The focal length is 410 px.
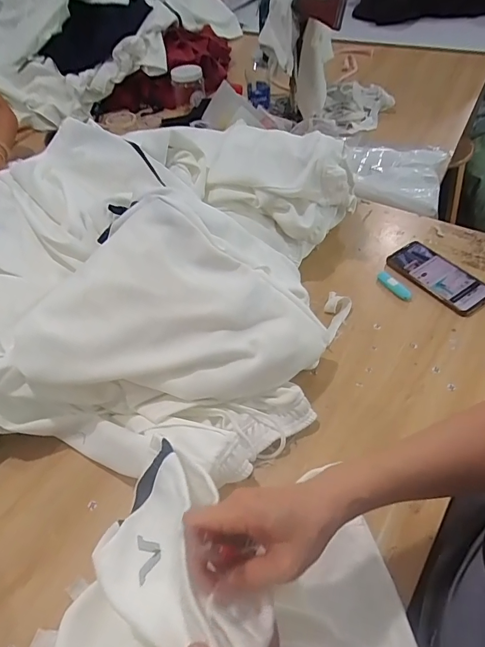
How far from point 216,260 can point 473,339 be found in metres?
0.393

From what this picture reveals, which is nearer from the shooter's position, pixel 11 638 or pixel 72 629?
pixel 72 629

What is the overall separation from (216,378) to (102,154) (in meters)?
0.394

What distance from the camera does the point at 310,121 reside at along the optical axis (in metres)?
0.939

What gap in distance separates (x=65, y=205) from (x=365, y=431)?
1.709 feet

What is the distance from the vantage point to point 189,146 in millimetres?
613

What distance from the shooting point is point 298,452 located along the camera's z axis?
51.7cm

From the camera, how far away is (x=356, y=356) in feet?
1.971

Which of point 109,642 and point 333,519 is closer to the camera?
point 333,519

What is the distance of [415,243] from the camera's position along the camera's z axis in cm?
71.8

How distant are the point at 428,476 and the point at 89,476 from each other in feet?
1.312

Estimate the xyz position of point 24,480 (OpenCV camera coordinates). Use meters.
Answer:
(-0.280, 0.202, 0.522)

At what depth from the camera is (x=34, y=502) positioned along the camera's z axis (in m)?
0.504

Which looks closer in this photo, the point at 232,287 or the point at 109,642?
the point at 109,642

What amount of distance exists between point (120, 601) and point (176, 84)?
3.963 ft

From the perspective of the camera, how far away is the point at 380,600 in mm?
403

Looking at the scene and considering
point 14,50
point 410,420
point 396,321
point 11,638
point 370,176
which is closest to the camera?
point 11,638

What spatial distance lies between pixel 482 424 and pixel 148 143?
0.553 meters

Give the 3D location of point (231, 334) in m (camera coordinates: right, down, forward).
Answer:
(-0.013, 0.014, 0.505)

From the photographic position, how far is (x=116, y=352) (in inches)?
19.08

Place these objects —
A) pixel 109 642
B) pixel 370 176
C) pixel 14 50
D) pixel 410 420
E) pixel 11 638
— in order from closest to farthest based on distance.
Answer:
pixel 109 642 < pixel 11 638 < pixel 410 420 < pixel 370 176 < pixel 14 50

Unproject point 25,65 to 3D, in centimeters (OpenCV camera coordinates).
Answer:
(-62.4, -74.3, 119.3)

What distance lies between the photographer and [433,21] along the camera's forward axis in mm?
1341
